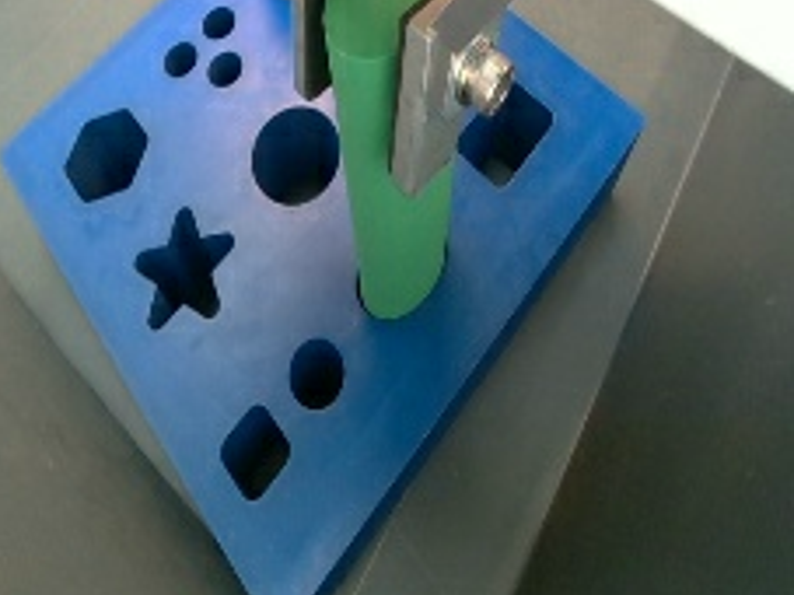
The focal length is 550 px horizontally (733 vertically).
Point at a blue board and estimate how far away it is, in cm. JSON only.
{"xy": [292, 414], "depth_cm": 21.9}
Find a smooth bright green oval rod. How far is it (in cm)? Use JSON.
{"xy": [400, 239], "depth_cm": 18.2}
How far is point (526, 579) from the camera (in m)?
0.227
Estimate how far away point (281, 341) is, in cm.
23.1
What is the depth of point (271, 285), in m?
0.241
